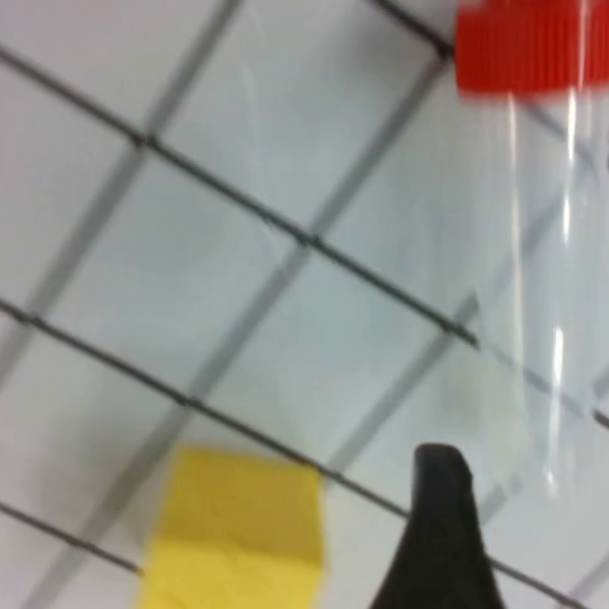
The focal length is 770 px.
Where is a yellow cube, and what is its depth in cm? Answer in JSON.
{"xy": [235, 544], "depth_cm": 15.6}
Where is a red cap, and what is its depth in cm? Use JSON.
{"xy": [523, 47], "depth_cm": 13.8}
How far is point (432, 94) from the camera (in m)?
0.161
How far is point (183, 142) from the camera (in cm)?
16.2
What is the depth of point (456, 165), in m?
0.166
